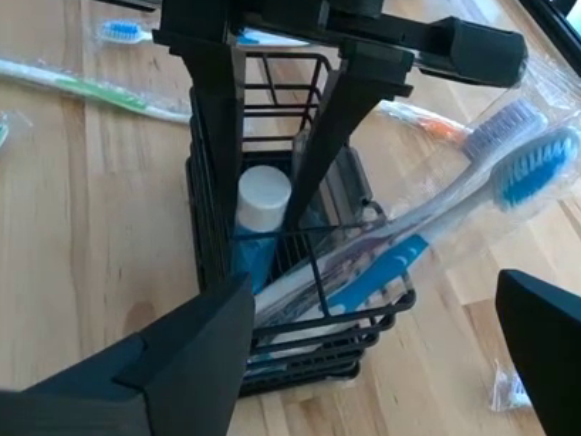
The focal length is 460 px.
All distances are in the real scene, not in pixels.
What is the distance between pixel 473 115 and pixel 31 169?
0.351m

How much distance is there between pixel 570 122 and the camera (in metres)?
0.125

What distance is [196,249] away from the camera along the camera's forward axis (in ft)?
0.929

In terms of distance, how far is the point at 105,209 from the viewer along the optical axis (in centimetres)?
29.5

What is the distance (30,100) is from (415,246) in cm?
28.6

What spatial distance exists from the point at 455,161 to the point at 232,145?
90 mm

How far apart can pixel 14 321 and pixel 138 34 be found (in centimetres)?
23.2

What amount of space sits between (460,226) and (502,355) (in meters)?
0.171

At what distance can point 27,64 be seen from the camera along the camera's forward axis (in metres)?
0.345

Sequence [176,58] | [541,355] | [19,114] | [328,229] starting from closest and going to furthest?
[541,355]
[328,229]
[19,114]
[176,58]

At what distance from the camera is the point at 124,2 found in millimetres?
177

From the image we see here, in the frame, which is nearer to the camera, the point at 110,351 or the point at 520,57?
the point at 110,351

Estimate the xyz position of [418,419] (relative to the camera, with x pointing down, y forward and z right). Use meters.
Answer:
(0.114, 0.256, 0.073)

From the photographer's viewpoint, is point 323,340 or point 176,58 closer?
point 323,340

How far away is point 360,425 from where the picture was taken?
0.250m

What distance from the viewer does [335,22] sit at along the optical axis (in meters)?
0.174

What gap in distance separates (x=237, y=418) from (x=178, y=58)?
0.897 ft

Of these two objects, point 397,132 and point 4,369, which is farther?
point 397,132

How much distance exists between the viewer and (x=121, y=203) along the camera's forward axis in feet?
0.981

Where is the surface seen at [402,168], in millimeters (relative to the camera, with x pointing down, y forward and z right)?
(-39, 358, 90)

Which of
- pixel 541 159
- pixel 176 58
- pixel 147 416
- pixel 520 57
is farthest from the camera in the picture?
pixel 176 58

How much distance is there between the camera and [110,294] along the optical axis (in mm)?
267

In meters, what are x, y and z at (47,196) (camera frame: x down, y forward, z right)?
(-0.013, 0.293, -0.145)
